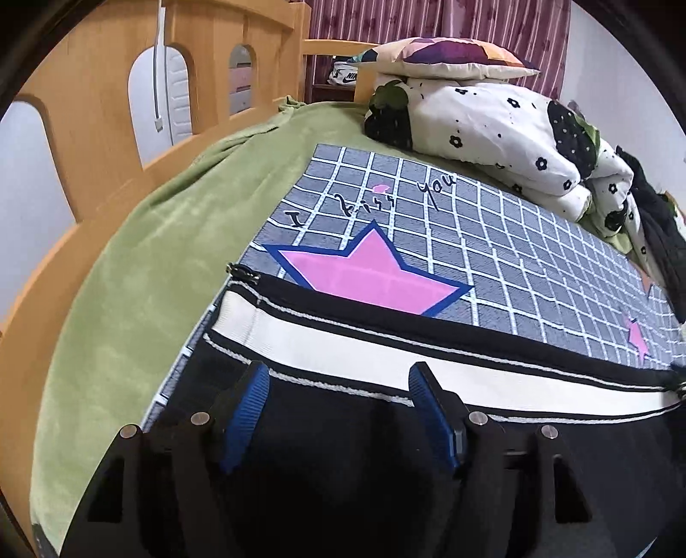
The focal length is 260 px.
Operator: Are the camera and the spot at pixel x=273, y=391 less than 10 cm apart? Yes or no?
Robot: no
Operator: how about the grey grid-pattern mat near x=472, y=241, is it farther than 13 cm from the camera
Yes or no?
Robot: yes
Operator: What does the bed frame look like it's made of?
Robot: Light-coloured wood
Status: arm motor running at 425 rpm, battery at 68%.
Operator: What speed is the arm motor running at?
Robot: The arm motor is running at 425 rpm.
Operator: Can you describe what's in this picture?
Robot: A black gripper reaches over a bed with a green cover, where a black fabric item with a white stripe lies near a grey grid-patterned cloth with pink stars, and a floral duvet and a pillow are piled at the back.
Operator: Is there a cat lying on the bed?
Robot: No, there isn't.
